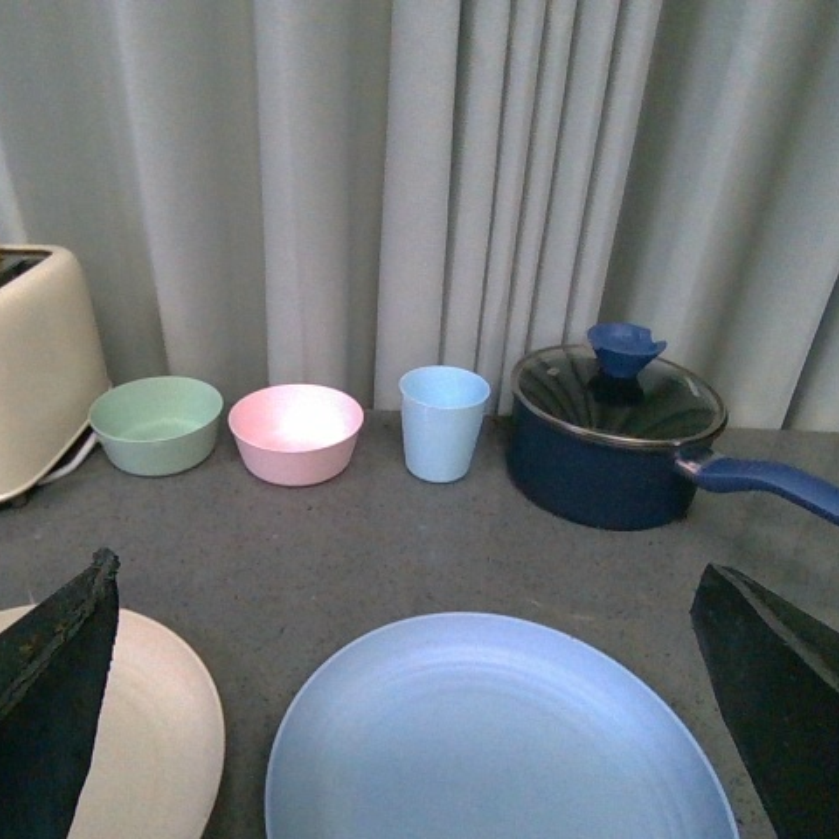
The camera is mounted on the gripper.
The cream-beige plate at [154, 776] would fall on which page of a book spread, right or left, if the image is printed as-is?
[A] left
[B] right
[A]
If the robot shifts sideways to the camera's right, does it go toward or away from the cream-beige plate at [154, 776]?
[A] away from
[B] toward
[A]
